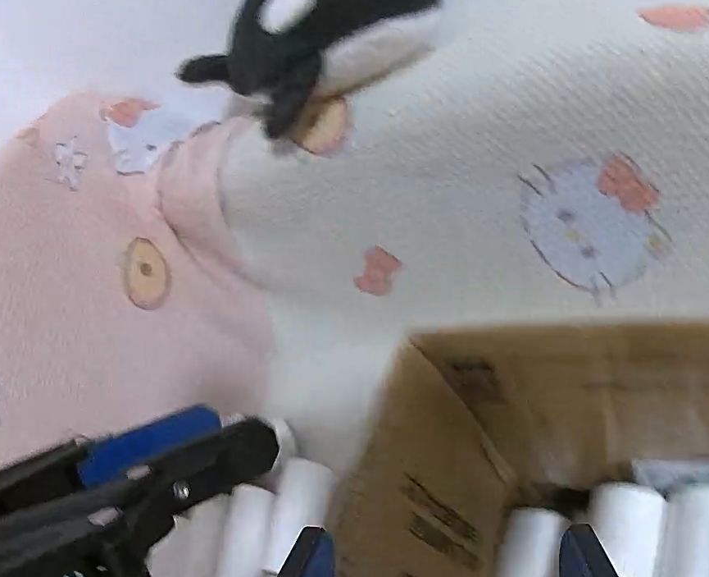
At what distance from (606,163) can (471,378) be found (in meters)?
0.228

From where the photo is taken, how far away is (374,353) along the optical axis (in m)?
0.504

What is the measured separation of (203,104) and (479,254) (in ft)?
1.086

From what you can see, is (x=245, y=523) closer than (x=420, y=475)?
No

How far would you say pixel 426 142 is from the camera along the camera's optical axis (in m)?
0.371

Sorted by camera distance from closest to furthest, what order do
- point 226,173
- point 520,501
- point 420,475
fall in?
point 420,475
point 520,501
point 226,173

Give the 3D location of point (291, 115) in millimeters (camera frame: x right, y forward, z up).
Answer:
(-54, 388, 140)

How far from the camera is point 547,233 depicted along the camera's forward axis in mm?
405

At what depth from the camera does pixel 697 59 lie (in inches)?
11.26

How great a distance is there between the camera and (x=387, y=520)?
0.200 metres

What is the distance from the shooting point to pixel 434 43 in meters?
0.372

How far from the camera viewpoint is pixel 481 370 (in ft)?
0.796

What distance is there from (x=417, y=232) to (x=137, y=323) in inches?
11.91

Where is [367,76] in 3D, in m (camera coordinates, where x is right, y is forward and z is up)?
(0.004, 0.382, 0.171)

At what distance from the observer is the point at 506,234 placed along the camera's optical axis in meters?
0.412

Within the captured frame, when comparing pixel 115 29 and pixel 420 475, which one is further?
pixel 115 29

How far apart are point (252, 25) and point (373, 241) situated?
0.210 meters
